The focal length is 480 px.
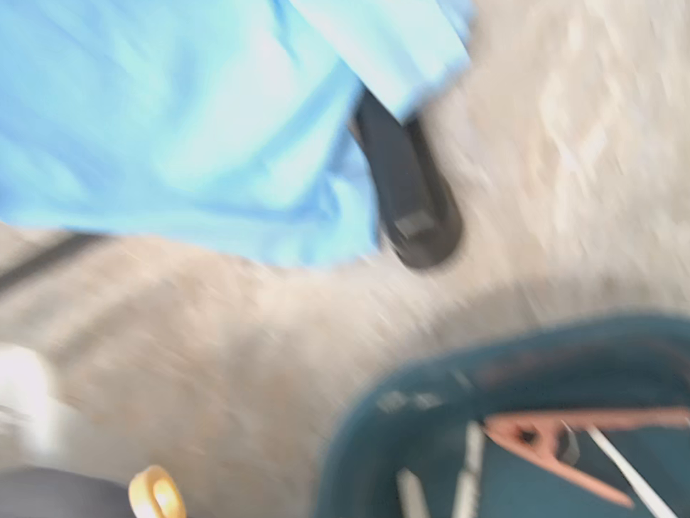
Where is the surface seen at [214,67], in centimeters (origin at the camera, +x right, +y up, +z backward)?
(-7.1, 9.6, -26.6)

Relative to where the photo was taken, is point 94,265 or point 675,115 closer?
point 675,115

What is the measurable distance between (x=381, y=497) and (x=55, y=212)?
0.638ft

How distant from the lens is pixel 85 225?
237 millimetres

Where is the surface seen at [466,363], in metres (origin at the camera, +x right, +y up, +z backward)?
(0.046, -0.037, -0.178)

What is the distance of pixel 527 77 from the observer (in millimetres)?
283

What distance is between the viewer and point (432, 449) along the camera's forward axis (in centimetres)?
22.5

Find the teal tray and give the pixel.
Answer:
(580, 330)

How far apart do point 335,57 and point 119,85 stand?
114 millimetres

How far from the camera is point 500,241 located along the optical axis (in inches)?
10.00

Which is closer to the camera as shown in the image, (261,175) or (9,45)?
(9,45)

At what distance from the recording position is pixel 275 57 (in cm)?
27.5

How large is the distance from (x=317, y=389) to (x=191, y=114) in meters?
0.16

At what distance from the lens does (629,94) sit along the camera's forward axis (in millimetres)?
252

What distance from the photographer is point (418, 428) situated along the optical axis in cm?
22.0

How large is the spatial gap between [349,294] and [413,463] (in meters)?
0.10

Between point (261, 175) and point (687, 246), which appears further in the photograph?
point (261, 175)

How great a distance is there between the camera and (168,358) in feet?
1.07
